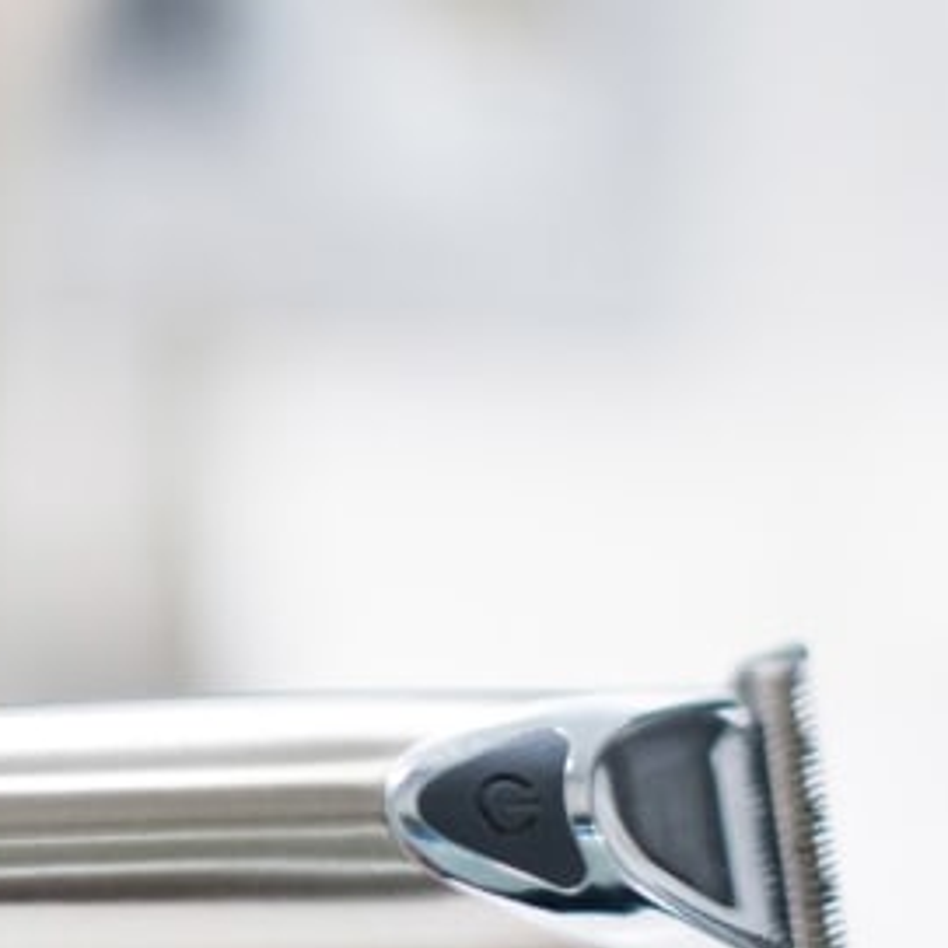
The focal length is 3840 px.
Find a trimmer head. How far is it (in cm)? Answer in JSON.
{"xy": [802, 869], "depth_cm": 33.7}
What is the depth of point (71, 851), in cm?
33.2
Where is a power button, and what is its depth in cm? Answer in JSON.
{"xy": [508, 806], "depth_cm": 33.3}
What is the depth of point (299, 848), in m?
0.33
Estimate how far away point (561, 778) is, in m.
0.34
